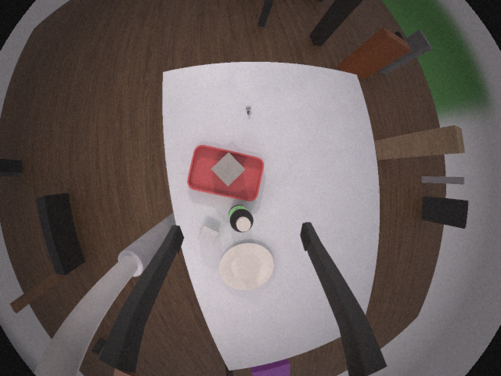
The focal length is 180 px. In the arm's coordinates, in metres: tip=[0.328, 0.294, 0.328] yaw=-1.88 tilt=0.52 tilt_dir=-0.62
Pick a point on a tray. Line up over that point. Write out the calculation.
Tray: at (214, 185)
Where the gripper would land: (226, 195)
Error right in the image ≈ -0.032 m
Error up in the image ≈ 0.027 m
Image right, in the arm's axes = (cos(yaw), sin(yaw)) = (cos(-1.88), sin(-1.88)) = (-0.304, -0.953)
Image up, in the arm's axes = (-sin(yaw), cos(yaw)) = (0.953, -0.304)
Move = error right * image right + error up * image up = -0.032 * (-0.304, -0.953) + 0.027 * (0.953, -0.304) = (0.035, 0.022) m
Target = tip + move = (0.328, 0.294) + (0.035, 0.022) = (0.363, 0.316) m
Length of the move = sqrt(0.035^2 + 0.022^2) = 0.041 m
Lined up already (within 0.02 m)? 0.041 >= 0.02, so no
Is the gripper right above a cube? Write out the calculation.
Cube: at (228, 169)
Where the gripper would land: (226, 195)
Error right in the image ≈ 0.005 m
Error up in the image ≈ 0.064 m
Image right, in the arm's axes = (cos(yaw), sin(yaw)) = (cos(-1.88), sin(-1.88)) = (-0.304, -0.953)
Image up, in the arm's axes = (-sin(yaw), cos(yaw)) = (0.953, -0.304)
Move = error right * image right + error up * image up = 0.005 * (-0.304, -0.953) + 0.064 * (0.953, -0.304) = (0.059, -0.024) m
Target = tip + move = (0.328, 0.294) + (0.059, -0.024) = (0.387, 0.270) m
Length of the move = sqrt(0.059^2 + (-0.024)^2) = 0.064 m
Lined up (within 0.02 m)? 0.064 >= 0.02, so no
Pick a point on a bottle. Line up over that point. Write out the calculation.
Bottle: at (240, 218)
Where the gripper would land: (226, 195)
Error right in the image ≈ 0.024 m
Error up in the image ≈ -0.042 m
Image right, in the arm's axes = (cos(yaw), sin(yaw)) = (cos(-1.88), sin(-1.88)) = (-0.304, -0.953)
Image up, in the arm's axes = (-sin(yaw), cos(yaw)) = (0.953, -0.304)
Move = error right * image right + error up * image up = 0.024 * (-0.304, -0.953) + (-0.042) * (0.953, -0.304) = (-0.047, -0.010) m
Target = tip + move = (0.328, 0.294) + (-0.047, -0.010) = (0.281, 0.284) m
Length of the move = sqrt((-0.047)^2 + (-0.010)^2) = 0.048 m
Lined up already (within 0.02 m)? 0.048 >= 0.02, so no
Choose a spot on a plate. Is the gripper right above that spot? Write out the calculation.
Plate: at (246, 266)
Where the gripper would land: (226, 195)
Error right in the image ≈ 0.046 m
Error up in the image ≈ -0.214 m
Image right, in the arm's axes = (cos(yaw), sin(yaw)) = (cos(-1.88), sin(-1.88)) = (-0.304, -0.953)
Image up, in the arm's axes = (-sin(yaw), cos(yaw)) = (0.953, -0.304)
Move = error right * image right + error up * image up = 0.046 * (-0.304, -0.953) + (-0.214) * (0.953, -0.304) = (-0.218, 0.021) m
Target = tip + move = (0.328, 0.294) + (-0.218, 0.021) = (0.110, 0.315) m
Length of the move = sqrt((-0.218)^2 + 0.021^2) = 0.219 m
Lined up (within 0.02 m)? 0.219 >= 0.02, so no
